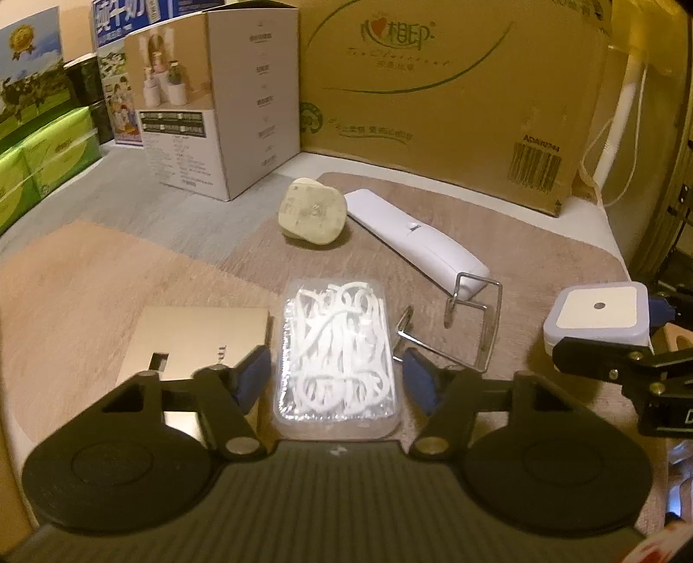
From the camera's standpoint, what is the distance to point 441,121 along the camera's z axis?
0.287m

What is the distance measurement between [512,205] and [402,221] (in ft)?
0.494

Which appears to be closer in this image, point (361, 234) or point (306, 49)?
point (361, 234)

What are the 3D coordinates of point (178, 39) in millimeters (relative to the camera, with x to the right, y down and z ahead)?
(-132, -193, 189)

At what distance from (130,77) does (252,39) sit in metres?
0.139

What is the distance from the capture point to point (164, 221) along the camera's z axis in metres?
0.270

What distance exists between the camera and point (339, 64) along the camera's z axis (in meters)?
0.286

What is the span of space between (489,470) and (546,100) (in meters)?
0.314

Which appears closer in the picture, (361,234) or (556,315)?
(556,315)

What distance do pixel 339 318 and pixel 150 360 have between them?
0.112m

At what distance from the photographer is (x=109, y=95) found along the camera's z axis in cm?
36.6

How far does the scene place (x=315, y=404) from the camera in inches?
5.27

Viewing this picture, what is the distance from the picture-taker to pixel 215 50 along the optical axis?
19.6 cm

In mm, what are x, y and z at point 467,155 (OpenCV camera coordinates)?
(134, -122, 299)

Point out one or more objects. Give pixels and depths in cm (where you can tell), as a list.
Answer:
- large brown carton (433, 108): 28.2 cm
- wire holder (476, 316)
- grey product box (216, 130): 24.1 cm
- beige plug (314, 212): 23.3 cm
- white remote (416, 243): 23.2 cm
- gold wall panel (199, 338): 17.2 cm

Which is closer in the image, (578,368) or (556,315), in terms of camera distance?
(578,368)

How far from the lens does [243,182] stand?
0.983ft

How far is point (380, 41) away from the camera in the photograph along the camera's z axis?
25.3 centimetres
